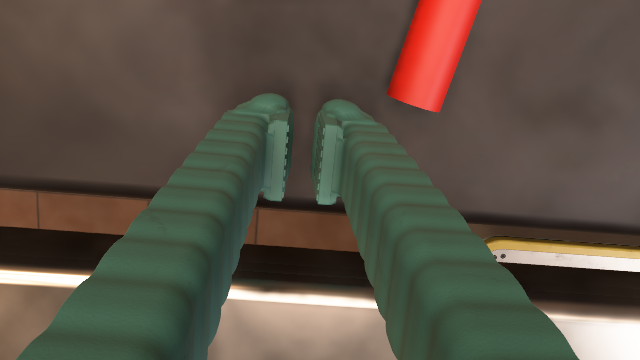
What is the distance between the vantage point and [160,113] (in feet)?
1.010

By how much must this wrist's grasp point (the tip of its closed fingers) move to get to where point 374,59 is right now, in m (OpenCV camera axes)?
(0.036, -0.044, 0.002)

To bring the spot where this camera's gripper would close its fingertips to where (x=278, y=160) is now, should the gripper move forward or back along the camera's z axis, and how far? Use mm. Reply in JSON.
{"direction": "back", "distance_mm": 33}

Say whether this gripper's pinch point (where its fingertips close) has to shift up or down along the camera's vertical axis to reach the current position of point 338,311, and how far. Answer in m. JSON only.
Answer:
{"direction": "down", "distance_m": 0.079}

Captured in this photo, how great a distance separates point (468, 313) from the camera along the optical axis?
0.114m

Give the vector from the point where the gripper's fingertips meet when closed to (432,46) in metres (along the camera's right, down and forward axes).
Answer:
(0.061, -0.045, -0.026)

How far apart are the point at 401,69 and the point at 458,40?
0.029 metres

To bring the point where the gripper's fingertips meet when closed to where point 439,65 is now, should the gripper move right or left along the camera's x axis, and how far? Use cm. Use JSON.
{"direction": "right", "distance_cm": 6.4}

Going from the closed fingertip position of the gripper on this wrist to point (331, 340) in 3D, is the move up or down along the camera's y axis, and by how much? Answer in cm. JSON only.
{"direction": "down", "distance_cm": 9.4}

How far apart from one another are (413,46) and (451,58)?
0.061 ft

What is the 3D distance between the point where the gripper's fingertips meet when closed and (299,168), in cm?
2.0

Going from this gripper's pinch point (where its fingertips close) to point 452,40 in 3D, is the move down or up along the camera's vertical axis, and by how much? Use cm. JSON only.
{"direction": "up", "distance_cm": 4.7}

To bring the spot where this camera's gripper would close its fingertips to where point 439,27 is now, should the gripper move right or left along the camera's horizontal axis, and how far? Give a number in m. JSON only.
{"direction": "right", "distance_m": 0.063}

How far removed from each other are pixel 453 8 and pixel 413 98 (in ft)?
0.144

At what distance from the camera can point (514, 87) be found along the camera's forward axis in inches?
12.23

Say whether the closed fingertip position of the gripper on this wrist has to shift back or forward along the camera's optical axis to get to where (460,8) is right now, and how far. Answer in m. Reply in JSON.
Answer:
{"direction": "back", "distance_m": 0.031}

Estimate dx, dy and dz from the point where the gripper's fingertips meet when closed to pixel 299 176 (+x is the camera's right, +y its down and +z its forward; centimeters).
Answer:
(-0.2, 1.5, 1.8)

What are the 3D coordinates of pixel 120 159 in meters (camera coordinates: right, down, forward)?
(-0.104, -0.011, 0.314)

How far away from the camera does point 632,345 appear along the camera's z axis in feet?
0.964

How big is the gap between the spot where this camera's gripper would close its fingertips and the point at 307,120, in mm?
17
